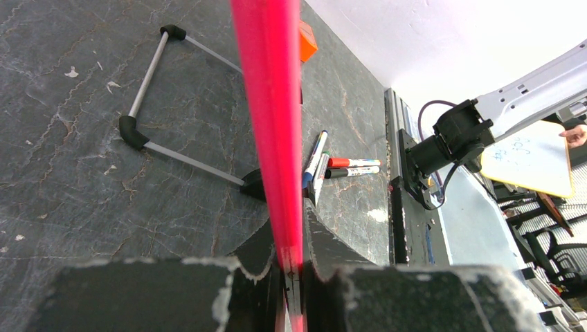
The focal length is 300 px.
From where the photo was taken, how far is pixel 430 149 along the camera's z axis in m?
0.551

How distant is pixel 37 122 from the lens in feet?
0.573

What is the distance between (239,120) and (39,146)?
0.164 m

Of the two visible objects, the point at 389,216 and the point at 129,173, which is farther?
the point at 389,216

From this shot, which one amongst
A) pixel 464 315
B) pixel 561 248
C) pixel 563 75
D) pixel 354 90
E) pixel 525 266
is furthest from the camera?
pixel 561 248

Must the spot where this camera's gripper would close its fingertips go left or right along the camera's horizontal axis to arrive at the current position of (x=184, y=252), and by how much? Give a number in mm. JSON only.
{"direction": "left", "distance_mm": 73}

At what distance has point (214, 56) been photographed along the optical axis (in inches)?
12.93

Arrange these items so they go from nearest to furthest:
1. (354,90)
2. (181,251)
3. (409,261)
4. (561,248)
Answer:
1. (181,251)
2. (409,261)
3. (354,90)
4. (561,248)

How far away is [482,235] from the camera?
2.265ft

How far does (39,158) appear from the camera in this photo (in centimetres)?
16.6

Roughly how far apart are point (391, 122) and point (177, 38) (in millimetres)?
506

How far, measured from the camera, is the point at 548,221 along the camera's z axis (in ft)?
9.016

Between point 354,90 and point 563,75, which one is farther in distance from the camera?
point 354,90

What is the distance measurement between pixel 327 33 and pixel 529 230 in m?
3.108

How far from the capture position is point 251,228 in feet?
0.800

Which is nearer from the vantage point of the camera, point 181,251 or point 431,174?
point 181,251

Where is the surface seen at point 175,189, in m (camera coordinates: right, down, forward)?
(-0.088, 0.016, 0.214)

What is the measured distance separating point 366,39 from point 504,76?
365 millimetres

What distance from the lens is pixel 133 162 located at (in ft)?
0.665

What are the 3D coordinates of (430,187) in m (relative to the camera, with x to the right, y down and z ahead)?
(0.255, 0.039, 0.576)

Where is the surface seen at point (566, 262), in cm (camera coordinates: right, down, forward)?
(223.5, 79.3, 247.7)

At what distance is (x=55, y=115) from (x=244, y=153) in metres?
0.141

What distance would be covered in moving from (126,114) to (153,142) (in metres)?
0.027

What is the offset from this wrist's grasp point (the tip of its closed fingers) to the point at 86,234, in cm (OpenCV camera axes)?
(-11.5, 1.8, 1.4)

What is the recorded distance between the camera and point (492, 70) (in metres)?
0.751

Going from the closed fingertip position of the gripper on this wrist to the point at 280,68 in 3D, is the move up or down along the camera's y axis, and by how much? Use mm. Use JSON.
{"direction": "up", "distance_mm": 32}

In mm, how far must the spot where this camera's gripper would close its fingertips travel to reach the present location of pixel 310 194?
133
